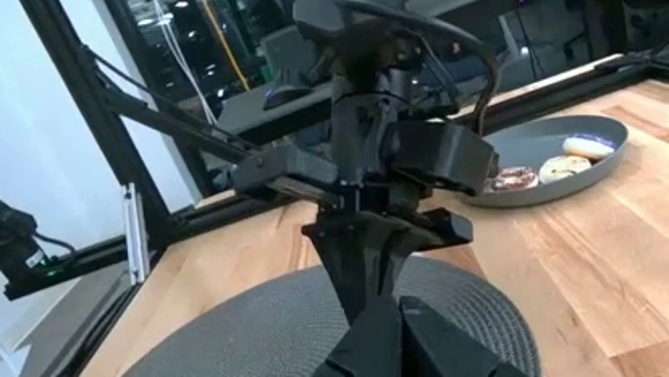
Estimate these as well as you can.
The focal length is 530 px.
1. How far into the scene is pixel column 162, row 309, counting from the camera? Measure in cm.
It's 57.9 centimeters away.
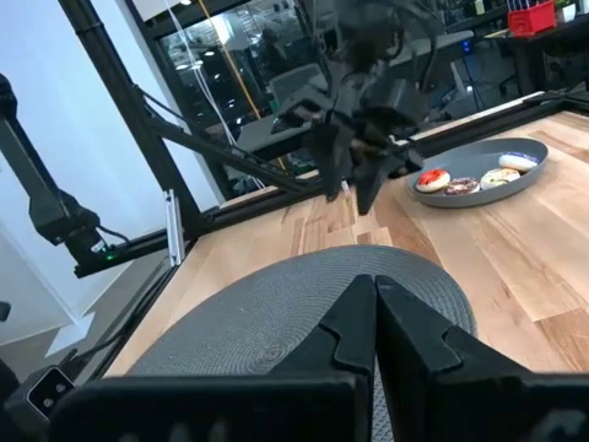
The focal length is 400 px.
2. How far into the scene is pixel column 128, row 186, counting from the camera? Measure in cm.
It's 330.4 centimeters away.
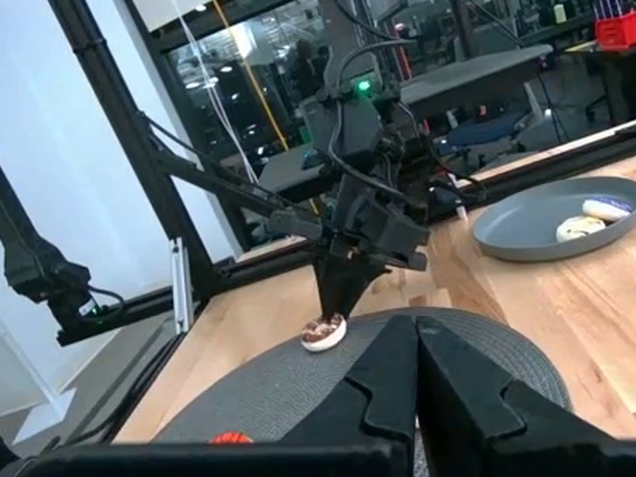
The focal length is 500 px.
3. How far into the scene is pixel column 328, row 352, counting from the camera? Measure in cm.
It's 49.6 centimeters away.
